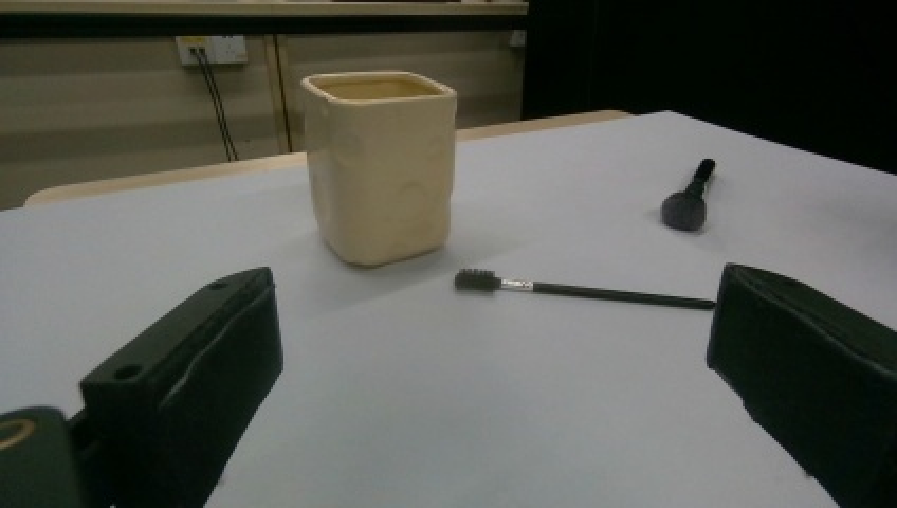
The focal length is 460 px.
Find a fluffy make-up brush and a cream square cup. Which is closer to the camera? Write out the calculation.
Fluffy make-up brush: at (686, 197), depth ≈ 36.9 cm
Cream square cup: at (381, 164), depth ≈ 26.5 cm
Depths: 26.5 < 36.9
Closer to the camera: cream square cup
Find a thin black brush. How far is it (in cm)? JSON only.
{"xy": [582, 288], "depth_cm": 29.0}
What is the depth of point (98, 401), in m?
0.054
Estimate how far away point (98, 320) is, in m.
0.251
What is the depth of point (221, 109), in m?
1.325
